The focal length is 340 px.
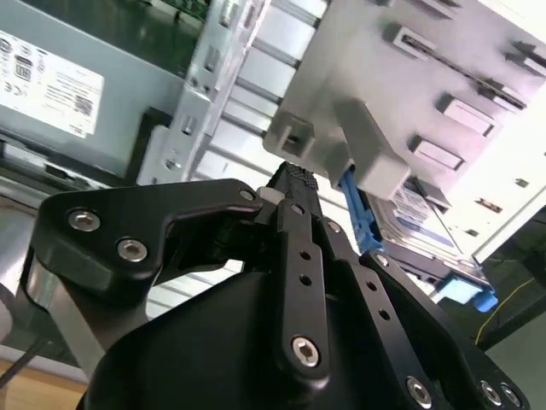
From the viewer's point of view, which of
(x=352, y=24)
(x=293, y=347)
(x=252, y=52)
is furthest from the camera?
(x=252, y=52)

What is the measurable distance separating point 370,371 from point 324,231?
0.180 ft

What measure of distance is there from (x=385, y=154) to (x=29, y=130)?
0.730 feet

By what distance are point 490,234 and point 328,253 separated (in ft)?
1.338

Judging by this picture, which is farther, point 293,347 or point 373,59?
point 373,59

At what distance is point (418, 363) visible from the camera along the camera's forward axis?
0.073m

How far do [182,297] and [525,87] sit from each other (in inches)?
19.27

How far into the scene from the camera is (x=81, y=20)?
0.604ft

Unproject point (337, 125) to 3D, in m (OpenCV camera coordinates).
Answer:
(0.068, -0.081, 0.351)

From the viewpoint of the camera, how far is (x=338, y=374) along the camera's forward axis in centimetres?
6.9

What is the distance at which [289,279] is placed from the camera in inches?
3.13

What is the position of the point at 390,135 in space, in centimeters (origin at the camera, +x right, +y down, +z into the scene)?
(12.4, -7.1, 35.2)

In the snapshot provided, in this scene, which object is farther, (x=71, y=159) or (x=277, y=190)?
(x=71, y=159)

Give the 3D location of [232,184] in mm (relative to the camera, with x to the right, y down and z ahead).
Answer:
(-13, -6, 113)

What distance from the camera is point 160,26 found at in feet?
0.822

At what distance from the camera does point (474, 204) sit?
40.4cm

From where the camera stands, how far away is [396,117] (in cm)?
34.1

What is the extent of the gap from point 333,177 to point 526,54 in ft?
0.648

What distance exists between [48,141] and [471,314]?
1.894 meters

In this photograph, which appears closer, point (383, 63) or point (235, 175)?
point (383, 63)

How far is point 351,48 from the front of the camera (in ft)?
1.021

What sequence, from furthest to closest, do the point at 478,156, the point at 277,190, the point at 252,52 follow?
the point at 478,156 → the point at 252,52 → the point at 277,190

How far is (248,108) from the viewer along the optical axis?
1.157 ft
